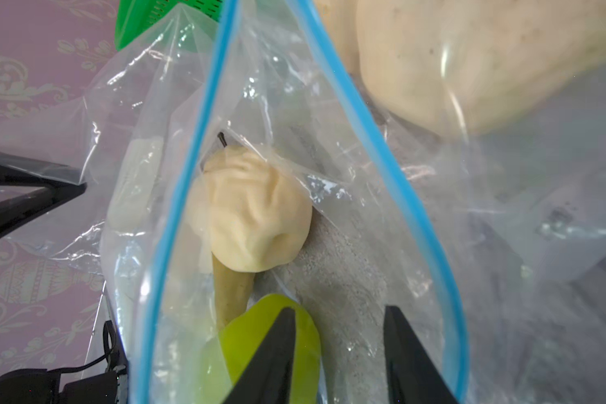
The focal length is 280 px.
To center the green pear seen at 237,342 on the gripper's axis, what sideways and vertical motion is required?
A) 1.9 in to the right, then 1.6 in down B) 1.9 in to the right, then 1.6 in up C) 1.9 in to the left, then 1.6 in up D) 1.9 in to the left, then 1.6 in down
D) 1.9 in to the left, then 1.6 in down

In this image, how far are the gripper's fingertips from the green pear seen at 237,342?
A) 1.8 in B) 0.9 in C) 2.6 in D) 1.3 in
C) 2.6 in

